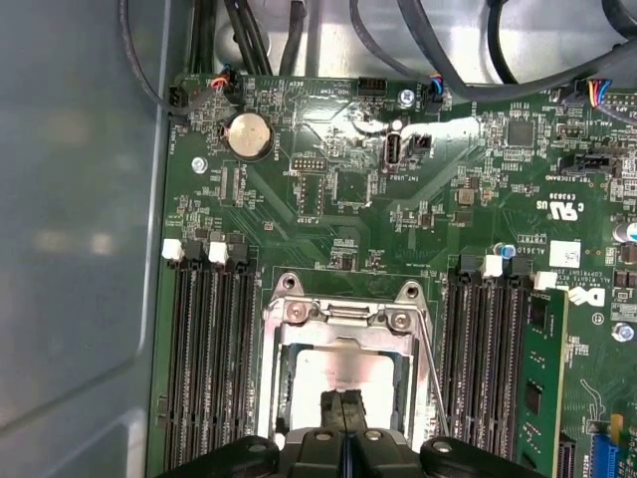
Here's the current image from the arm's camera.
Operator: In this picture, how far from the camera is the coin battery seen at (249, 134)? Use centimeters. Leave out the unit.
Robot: 17.9
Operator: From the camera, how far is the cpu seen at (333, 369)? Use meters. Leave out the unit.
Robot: 0.172
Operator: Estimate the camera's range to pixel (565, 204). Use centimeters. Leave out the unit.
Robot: 17.4
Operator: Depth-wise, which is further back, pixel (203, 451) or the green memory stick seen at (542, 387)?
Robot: pixel (203, 451)
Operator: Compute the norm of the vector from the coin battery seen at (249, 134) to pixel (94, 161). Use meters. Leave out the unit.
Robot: 0.066
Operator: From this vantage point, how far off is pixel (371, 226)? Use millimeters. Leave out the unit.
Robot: 181
